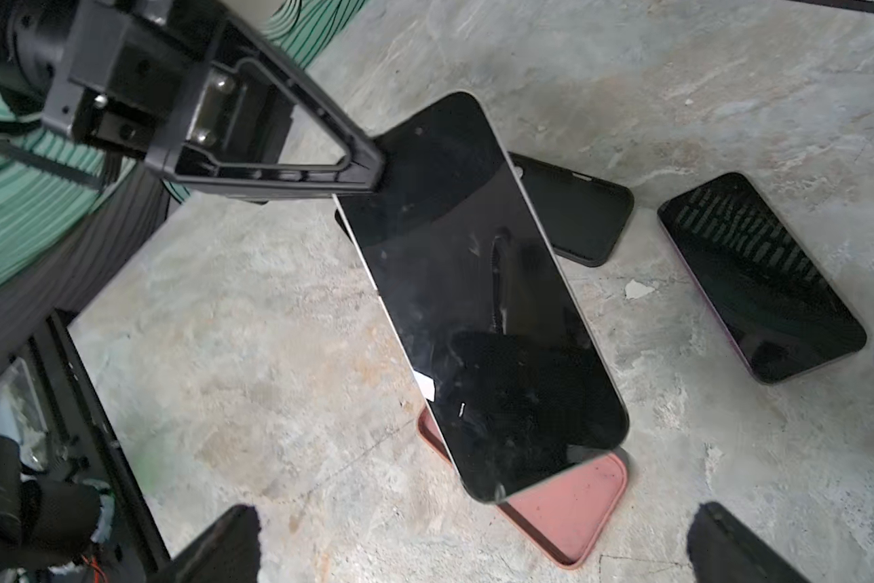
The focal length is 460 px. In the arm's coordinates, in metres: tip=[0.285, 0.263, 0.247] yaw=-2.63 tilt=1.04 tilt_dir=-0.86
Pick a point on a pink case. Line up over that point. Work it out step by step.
Pink case: pixel (562, 513)
Going straight down, the gripper lands at: (589, 550)
Error right in the image ≈ -0.015 m
Error up in the image ≈ 0.021 m
Image right, in the arm's axes = (cos(yaw), sin(yaw)) = (cos(-2.63), sin(-2.63)) = (-0.872, -0.490)
Image up, in the arm's axes = (-sin(yaw), cos(yaw)) = (0.490, -0.872)
Move = error right * image right + error up * image up = -0.015 * (-0.872, -0.490) + 0.021 * (0.490, -0.872) = (0.023, -0.011) m
New position = tip + move = (0.285, 0.263) + (0.023, -0.011) = (0.308, 0.252) m
Length of the move = sqrt(0.023^2 + (-0.011)^2) = 0.025 m
Lined up to begin with (within 0.02 m)? 0.025 >= 0.02, so no
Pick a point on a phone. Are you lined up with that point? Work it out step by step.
Phone: pixel (780, 309)
Going straight down, the gripper lands at: (589, 550)
Error right in the image ≈ 0.145 m
Error up in the image ≈ 0.129 m
Image right, in the arm's axes = (cos(yaw), sin(yaw)) = (cos(-2.63), sin(-2.63)) = (-0.872, -0.490)
Image up, in the arm's axes = (-sin(yaw), cos(yaw)) = (0.490, -0.872)
Move = error right * image right + error up * image up = 0.145 * (-0.872, -0.490) + 0.129 * (0.490, -0.872) = (-0.063, -0.184) m
New position = tip + move = (0.285, 0.263) + (-0.063, -0.184) = (0.222, 0.079) m
Length of the move = sqrt((-0.063)^2 + (-0.184)^2) = 0.194 m
Lined up (within 0.02 m)? 0.194 >= 0.02, so no
